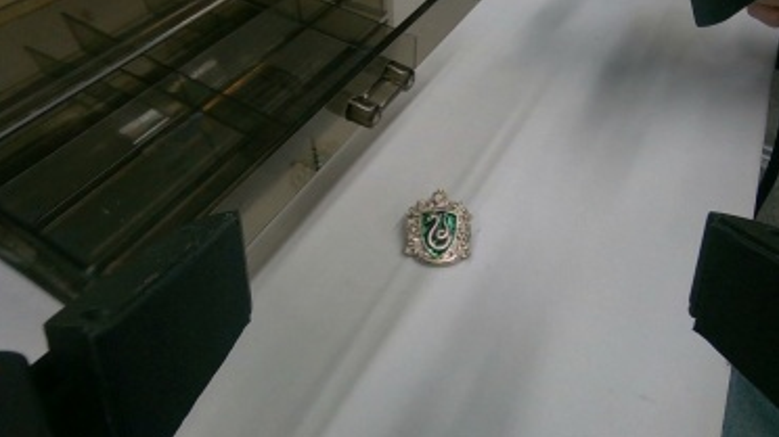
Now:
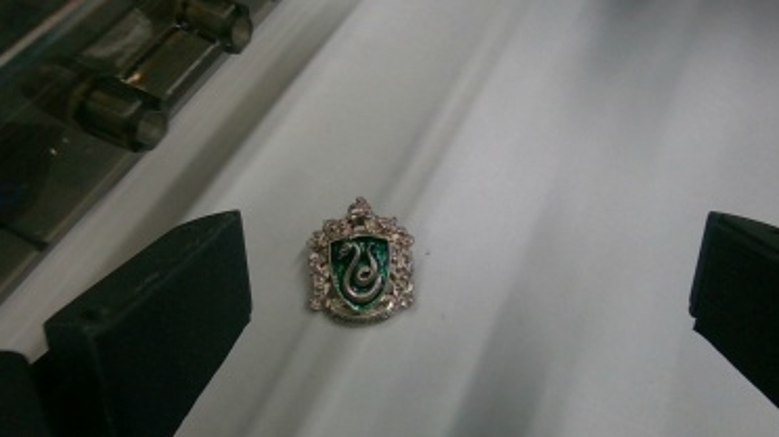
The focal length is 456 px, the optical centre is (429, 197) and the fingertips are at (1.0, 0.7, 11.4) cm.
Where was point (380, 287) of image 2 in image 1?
[449, 243]
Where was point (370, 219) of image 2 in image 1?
[446, 201]
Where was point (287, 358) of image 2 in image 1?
[388, 283]
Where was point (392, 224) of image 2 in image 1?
[459, 206]
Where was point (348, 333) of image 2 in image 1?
[428, 271]
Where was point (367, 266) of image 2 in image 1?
[443, 229]
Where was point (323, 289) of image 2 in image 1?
[414, 242]
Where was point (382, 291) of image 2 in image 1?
[451, 246]
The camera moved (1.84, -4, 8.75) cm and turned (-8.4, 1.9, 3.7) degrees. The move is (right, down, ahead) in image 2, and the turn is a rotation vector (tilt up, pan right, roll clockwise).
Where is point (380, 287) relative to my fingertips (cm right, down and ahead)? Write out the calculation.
Same point in image 1: (449, 243)
Lens distortion: small
With the camera's turn undone = (449, 243) rotated by (8.4, -1.9, -3.7) degrees = (435, 175)
Parallax in y = 175 − 287 = -112 px
Pixels from centre = 175 − 197 = -22 px
Depth = (focal length × move down − pixels from centre × move ahead) / parallax = (456 × (-4) − (-22) × 8.75) / (-112) = (-1824 − (-192.5)) / (-112) = -1631.5 / (-112) = 14.6 cm
Right of the camera = (x − centre x) × depth / focal length = (380 − 429) × 14.6 / 456 = -1.6 cm
Down from the camera = (y − centre y) × depth / focal length = (287 − 197) × 14.6 / 456 = 2.9 cm
From the fingertips = (right, down, depth) − fingertips = (-1.6, 2.9, 14.6) − (1.0, 0.7, 11.4) = (-2.6, 2.2, 3.2) cm
Would the fingertips close on that exact spot? no
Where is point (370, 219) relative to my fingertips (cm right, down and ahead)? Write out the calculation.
Same point in image 1: (446, 201)
Lens distortion: small
With the camera's turn undone = (446, 201) rotated by (8.4, -1.9, -3.7) degrees = (429, 133)
Parallax in y = 133 − 219 = -86 px
Pixels from centre = 133 − 197 = -64 px
Depth = (focal length × move down − pixels from centre × move ahead) / parallax = (456 × (-4) − (-64) × 8.75) / (-86) = (-1824 − (-560)) / (-86) = -1264 / (-86) = 14.7 cm
Right of the camera = (x − centre x) × depth / focal length = (370 − 429) × 14.7 / 456 = -1.9 cm
Down from the camera = (y − centre y) × depth / focal length = (219 − 197) × 14.7 / 456 = 0.7 cm
From the fingertips = (right, down, depth) − fingertips = (-1.9, 0.7, 14.7) − (1.0, 0.7, 11.4) = (-2.9, 0.0, 3.3) cm
Would the fingertips close on that exact spot? no
